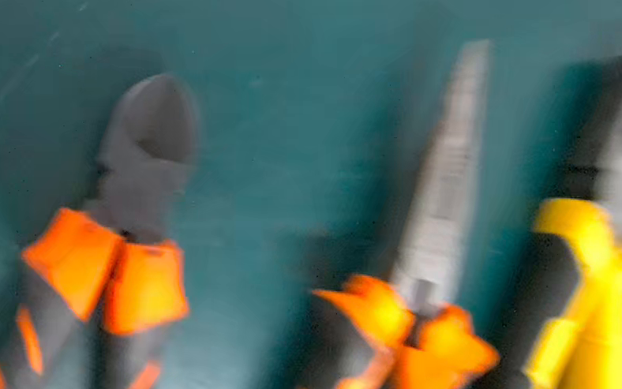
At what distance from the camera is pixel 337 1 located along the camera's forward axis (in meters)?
0.172

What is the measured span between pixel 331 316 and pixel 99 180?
77 mm

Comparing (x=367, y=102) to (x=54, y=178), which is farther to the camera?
(x=367, y=102)

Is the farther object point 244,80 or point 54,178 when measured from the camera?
point 244,80

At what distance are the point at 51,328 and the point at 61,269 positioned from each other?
0.046 feet

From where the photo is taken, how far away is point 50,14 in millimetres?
126

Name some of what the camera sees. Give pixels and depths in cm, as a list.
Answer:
- black-and-orange pliers [148,289]: 12.9 cm

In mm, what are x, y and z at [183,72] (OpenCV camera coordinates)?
(-35, -32, 147)

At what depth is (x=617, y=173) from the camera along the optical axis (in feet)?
0.703

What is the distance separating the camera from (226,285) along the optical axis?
0.159m

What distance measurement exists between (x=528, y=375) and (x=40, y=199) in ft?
0.535

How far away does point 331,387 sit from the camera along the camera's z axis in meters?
0.161

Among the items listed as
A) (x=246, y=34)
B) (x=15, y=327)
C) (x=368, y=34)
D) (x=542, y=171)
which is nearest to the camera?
(x=15, y=327)

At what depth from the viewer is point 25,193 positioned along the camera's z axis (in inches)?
4.94

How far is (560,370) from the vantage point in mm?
226

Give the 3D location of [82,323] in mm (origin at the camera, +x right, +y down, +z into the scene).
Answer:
(-61, 34, 135)

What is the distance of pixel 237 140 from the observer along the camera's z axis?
158 mm

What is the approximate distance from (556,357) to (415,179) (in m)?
0.077
